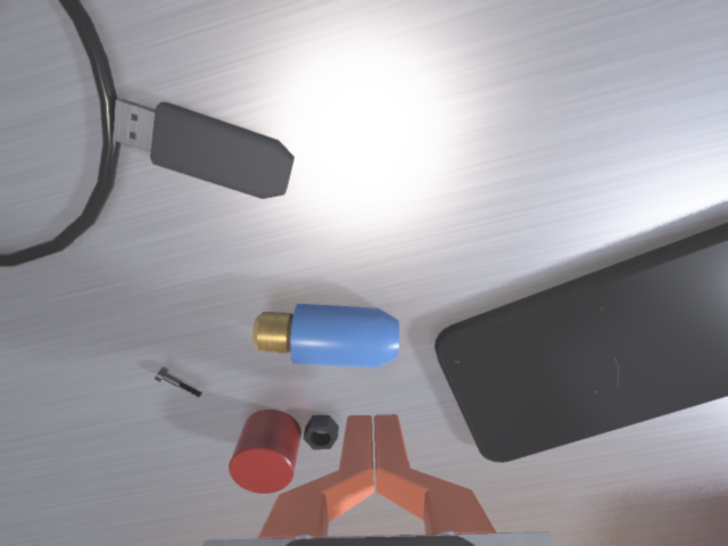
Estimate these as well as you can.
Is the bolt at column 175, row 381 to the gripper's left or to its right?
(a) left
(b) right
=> a
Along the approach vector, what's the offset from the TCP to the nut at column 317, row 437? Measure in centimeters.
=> 1.8 cm
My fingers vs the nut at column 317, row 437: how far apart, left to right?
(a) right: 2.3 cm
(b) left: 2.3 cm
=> b
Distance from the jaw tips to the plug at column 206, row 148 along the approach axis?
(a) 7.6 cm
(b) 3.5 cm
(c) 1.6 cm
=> c
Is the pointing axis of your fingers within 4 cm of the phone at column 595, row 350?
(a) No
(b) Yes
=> a
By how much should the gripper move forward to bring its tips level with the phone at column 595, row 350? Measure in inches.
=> 0.5 in
